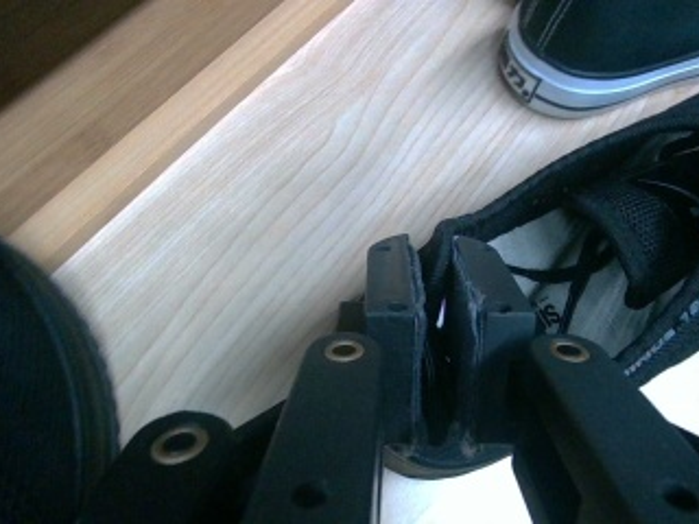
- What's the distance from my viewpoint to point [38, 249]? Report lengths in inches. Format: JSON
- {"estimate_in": 8.3}
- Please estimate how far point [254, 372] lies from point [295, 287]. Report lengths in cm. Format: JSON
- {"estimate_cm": 4.0}
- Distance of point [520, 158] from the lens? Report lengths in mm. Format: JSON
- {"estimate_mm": 233}
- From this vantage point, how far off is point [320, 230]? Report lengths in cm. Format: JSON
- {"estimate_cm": 22.2}
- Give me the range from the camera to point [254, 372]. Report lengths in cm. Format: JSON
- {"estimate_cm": 20.2}
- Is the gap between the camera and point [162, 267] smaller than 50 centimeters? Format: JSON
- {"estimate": true}
